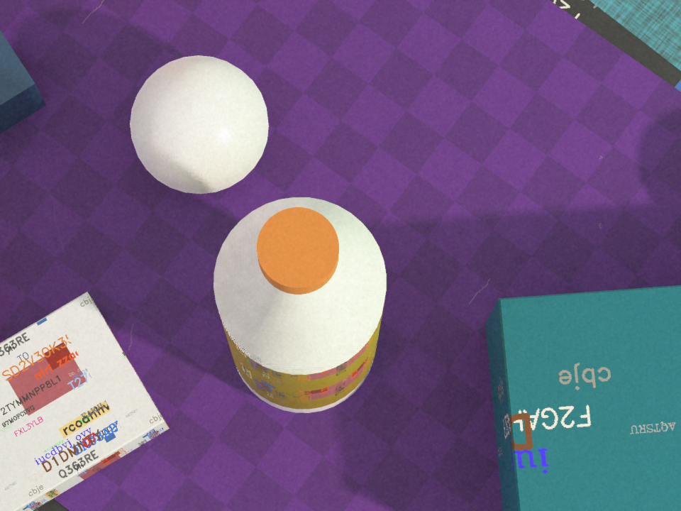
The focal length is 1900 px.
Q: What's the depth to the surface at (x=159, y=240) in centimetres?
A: 90.8 cm
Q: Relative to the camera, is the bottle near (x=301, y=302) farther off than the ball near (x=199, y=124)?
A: no
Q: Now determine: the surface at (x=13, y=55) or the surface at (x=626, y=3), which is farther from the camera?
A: the surface at (x=626, y=3)
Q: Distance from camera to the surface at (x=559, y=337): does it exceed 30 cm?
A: yes
